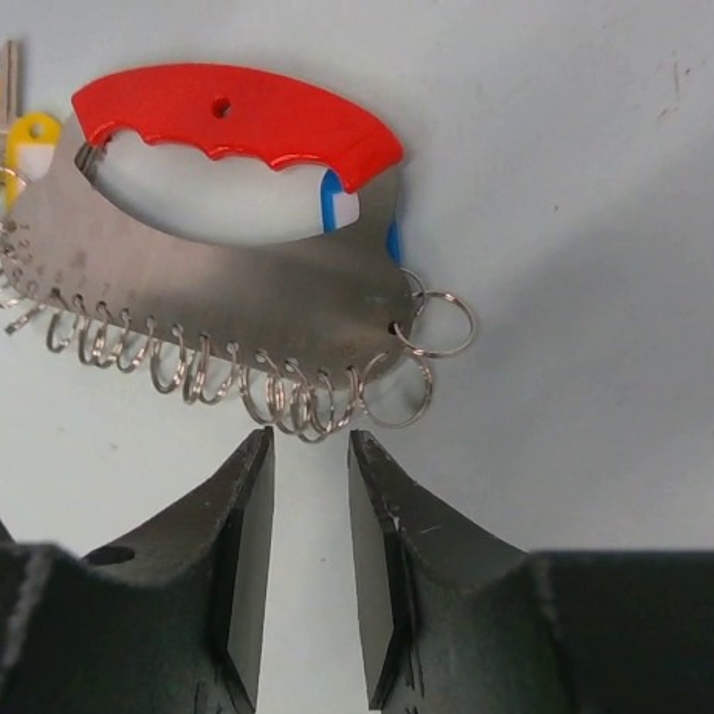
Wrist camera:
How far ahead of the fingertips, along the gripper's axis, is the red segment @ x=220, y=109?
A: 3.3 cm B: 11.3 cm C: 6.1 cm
B
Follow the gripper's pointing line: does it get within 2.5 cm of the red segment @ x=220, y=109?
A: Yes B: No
B
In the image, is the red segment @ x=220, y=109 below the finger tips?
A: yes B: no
B
